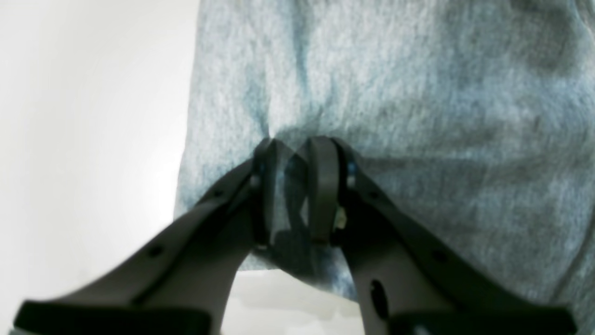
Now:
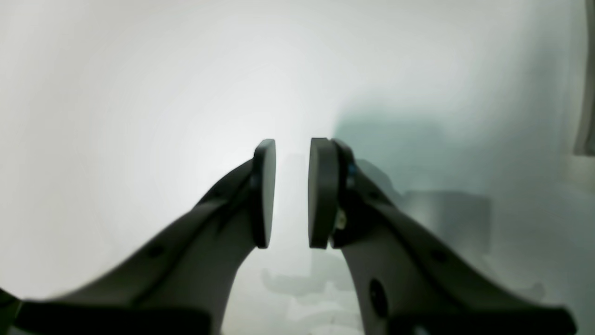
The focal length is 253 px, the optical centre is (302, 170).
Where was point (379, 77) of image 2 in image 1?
[324, 90]
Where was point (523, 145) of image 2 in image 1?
[513, 163]
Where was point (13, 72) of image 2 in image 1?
out of view
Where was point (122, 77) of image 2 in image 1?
out of view
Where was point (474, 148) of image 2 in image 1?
[455, 172]
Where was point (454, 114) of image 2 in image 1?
[427, 131]
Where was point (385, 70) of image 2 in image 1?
[331, 80]
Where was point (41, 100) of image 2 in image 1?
out of view
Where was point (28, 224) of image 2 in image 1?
out of view
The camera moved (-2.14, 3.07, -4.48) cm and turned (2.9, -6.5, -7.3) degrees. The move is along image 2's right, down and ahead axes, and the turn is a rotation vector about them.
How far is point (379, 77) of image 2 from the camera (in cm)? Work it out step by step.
In image 1: (324, 90)
Lens distortion: small
With the camera's turn undone = (324, 90) rotated by (-2.9, 6.5, 7.3) degrees = (362, 108)
Shift in y = 108 − 77 = 31 px
Pixels from centre = 108 − 170 = -62 px
Depth = (focal length × move down − pixels from centre × move ahead) / shift = (253 × 3.07 − (-62) × (-4.48)) / 31 = (776.71 − 277.76) / 31 = 498.95 / 31 = 16.1 cm
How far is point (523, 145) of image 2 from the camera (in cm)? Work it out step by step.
In image 1: (513, 163)
Lens distortion: small
With the camera's turn undone = (513, 163) rotated by (-2.9, 6.5, 7.3) degrees = (566, 208)
Shift in y = 208 − 145 = 63 px
Pixels from centre = 208 − 170 = 38 px
Depth = (focal length × move down − pixels from centre × move ahead) / shift = (253 × 3.07 − 38 × (-4.48)) / 63 = (776.71 − (-170.24)) / 63 = 946.95 / 63 = 15.0 cm
